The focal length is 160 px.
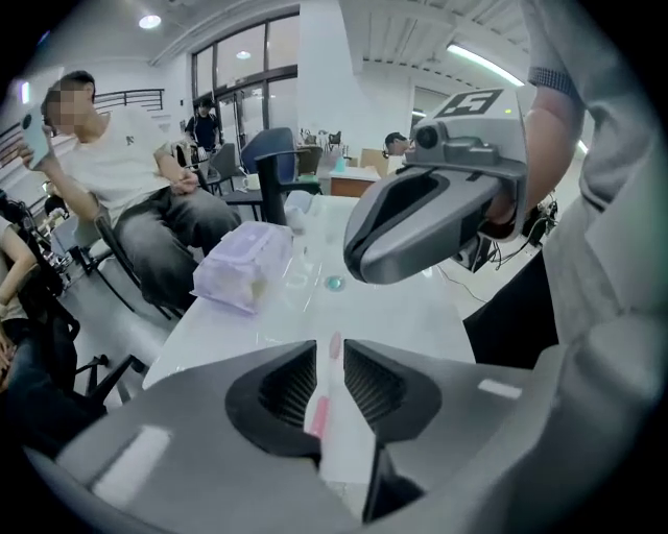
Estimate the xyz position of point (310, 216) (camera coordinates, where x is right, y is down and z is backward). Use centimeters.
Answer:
(-5.5, -13.5, -43.4)

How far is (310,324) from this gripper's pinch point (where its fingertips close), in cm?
11.9

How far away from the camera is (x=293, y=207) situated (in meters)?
0.370

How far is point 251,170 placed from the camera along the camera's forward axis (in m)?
1.014

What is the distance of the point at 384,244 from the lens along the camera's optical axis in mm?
78

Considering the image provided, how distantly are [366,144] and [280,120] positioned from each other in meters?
2.179

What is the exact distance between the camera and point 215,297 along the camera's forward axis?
0.193 meters

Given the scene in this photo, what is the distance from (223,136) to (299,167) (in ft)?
13.635

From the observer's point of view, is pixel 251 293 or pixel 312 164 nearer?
pixel 251 293

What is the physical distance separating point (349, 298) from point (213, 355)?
21.3 cm

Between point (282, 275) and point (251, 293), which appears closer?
point (251, 293)

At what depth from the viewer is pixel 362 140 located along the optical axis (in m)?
2.832

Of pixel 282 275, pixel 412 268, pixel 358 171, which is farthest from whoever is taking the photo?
pixel 358 171

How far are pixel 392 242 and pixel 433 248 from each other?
0.022 metres

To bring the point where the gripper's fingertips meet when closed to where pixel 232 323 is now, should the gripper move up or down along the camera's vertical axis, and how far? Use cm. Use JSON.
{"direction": "down", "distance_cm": 3.1}

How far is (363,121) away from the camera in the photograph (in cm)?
257.6

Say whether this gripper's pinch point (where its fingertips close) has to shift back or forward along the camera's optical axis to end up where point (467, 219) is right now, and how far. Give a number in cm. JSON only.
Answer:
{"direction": "back", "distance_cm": 4.3}

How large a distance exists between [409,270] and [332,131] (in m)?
3.930

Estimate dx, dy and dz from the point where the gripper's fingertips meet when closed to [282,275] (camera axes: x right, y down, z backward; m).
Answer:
(-0.093, -0.032, -0.165)

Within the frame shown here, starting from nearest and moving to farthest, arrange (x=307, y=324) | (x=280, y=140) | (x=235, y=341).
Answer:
1. (x=235, y=341)
2. (x=307, y=324)
3. (x=280, y=140)

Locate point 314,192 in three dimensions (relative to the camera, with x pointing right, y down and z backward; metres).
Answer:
(-0.030, -0.141, -0.293)

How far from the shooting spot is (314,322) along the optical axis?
221 millimetres

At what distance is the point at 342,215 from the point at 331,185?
0.813 meters

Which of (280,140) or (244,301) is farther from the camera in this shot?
(280,140)

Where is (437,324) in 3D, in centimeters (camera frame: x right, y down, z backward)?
(16.3, 9.3, -20.2)

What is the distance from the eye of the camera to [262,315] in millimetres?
213

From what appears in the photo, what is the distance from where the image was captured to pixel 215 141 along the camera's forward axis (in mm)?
3159
